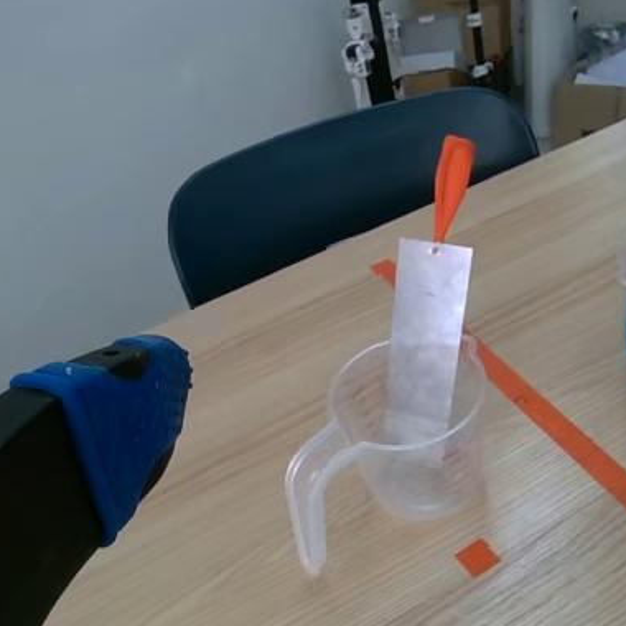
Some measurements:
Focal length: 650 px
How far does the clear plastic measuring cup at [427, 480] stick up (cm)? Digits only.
8.7

